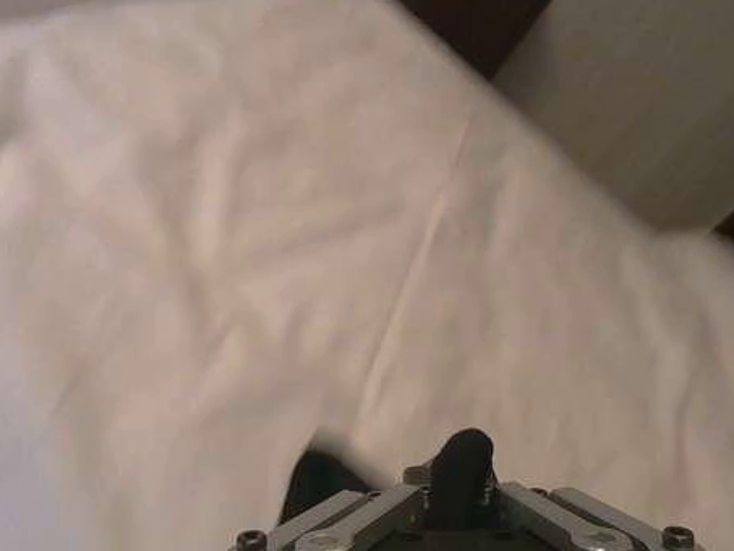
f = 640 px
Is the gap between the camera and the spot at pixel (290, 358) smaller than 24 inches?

Yes

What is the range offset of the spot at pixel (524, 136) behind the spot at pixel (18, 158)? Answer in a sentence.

Relative to the camera, the spot at pixel (524, 136) is deeper than the spot at pixel (18, 158) by 37.2 inches.

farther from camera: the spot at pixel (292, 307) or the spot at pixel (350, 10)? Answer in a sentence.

Ranking the spot at pixel (292, 307) and the spot at pixel (350, 10) by depth, the farther comes out as the spot at pixel (350, 10).

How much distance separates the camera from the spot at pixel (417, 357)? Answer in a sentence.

The z-distance from the camera to the spot at pixel (417, 357) is 19.4 inches.

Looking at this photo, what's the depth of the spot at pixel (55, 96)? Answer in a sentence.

The spot at pixel (55, 96) sits 18.6 inches from the camera.

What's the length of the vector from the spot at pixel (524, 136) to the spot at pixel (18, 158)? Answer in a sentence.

The Euclidean distance from the spot at pixel (524, 136) to the spot at pixel (18, 158) measures 43.8 inches.

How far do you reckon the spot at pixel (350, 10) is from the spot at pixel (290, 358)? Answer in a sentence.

The direct distance between the spot at pixel (350, 10) and the spot at pixel (290, 358) works out to 40.0 inches.

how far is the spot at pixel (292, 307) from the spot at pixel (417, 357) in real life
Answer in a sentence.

The spot at pixel (417, 357) and the spot at pixel (292, 307) sit about 4.2 inches from each other.

